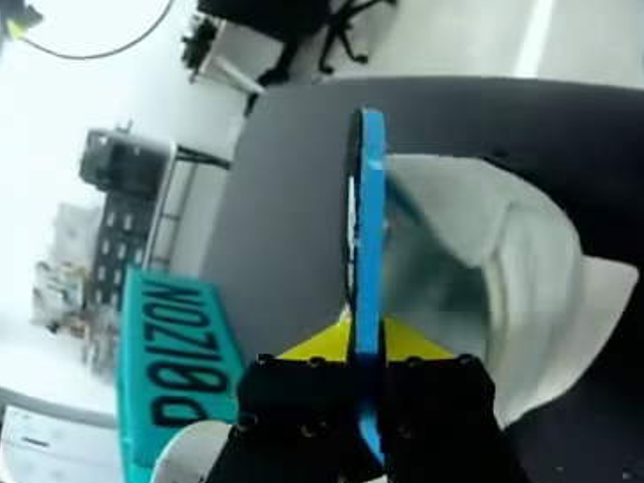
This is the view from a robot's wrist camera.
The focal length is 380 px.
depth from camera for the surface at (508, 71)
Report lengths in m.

1.027 metres

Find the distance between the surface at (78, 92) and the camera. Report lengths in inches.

84.8 inches

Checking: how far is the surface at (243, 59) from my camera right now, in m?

2.475 metres

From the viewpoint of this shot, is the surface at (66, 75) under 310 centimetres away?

yes

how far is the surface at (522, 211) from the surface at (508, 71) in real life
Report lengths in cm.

119.7 centimetres

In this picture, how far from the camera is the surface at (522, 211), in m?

0.110 metres

